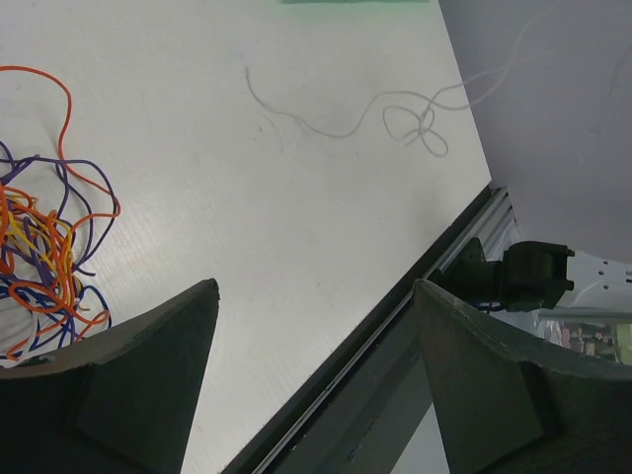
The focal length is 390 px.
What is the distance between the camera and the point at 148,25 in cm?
29.5

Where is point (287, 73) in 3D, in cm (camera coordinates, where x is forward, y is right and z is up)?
(39.6, -3.1, 17.4)

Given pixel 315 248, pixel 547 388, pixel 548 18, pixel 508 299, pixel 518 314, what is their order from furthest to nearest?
1. pixel 518 314
2. pixel 548 18
3. pixel 508 299
4. pixel 315 248
5. pixel 547 388

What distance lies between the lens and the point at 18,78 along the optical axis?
234mm

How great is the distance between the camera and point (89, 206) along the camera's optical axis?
0.823 ft

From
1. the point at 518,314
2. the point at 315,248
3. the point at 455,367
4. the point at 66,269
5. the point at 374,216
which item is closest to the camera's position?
the point at 455,367

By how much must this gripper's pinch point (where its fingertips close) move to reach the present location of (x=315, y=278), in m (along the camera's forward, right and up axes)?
(0.244, -0.001, -0.019)

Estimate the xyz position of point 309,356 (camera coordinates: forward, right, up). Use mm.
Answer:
(377, -9, -111)

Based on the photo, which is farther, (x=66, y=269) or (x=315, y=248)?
(x=315, y=248)

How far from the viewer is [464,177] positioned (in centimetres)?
66.8

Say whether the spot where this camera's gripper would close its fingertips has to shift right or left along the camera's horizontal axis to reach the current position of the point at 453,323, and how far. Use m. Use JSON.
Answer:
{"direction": "right", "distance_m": 0.039}

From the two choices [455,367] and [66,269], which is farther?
[66,269]

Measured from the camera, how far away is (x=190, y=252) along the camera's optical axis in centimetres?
30.1

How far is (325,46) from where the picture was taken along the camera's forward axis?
1.451 ft

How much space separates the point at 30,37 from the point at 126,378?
265 mm

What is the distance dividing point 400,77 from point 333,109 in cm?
17.2

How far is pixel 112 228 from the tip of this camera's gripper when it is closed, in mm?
182

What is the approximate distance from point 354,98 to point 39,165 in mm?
342

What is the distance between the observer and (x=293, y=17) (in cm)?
41.0

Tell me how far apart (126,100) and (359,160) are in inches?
10.47

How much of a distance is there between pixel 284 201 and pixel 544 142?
1.934 ft

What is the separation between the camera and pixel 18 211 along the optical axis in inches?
8.56

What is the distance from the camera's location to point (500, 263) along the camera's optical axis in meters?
0.547

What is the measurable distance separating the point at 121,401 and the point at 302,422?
317mm

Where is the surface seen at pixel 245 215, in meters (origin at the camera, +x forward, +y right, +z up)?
(0.341, -0.064, 0.024)

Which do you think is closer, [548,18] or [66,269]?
[66,269]

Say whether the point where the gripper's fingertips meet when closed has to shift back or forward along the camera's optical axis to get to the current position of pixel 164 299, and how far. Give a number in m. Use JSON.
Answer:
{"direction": "forward", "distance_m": 0.134}
